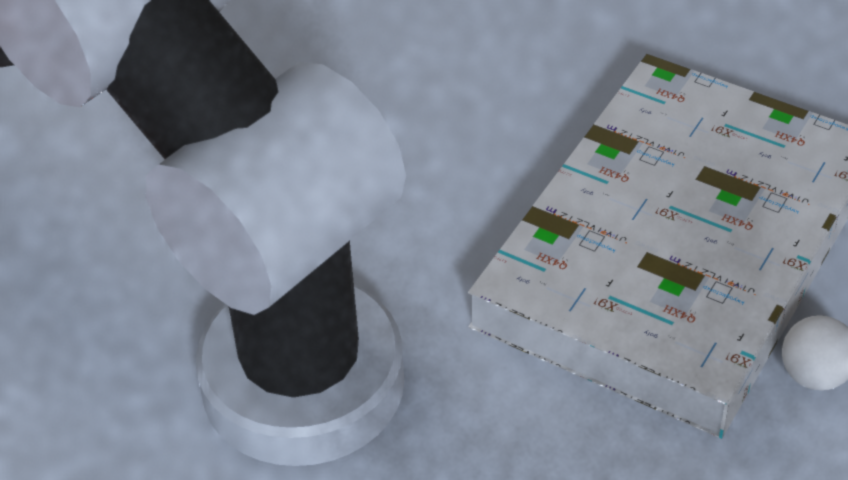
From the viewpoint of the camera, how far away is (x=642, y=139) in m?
1.040

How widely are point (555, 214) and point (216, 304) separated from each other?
0.215 m

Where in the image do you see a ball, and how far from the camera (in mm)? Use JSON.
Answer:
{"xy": [817, 352], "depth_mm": 915}

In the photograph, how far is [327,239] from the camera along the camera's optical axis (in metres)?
0.807

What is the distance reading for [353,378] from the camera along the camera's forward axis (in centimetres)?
91.5

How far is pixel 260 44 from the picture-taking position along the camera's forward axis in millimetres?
1163

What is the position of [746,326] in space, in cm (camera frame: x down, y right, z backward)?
(5.0, 18.5, -93.5)

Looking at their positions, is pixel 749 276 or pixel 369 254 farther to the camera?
pixel 369 254

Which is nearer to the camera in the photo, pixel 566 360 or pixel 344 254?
pixel 344 254

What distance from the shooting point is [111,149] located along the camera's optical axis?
109.5cm

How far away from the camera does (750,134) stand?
3.413 ft

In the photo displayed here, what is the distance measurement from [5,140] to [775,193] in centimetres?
51.1

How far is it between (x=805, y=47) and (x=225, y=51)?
0.499 metres

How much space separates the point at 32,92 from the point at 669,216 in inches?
17.86

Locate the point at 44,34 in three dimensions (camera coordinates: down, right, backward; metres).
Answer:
(-0.100, -0.185, -0.797)

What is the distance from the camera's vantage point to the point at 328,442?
902 mm

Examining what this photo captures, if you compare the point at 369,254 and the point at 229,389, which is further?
the point at 369,254

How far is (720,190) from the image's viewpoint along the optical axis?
3.307 ft
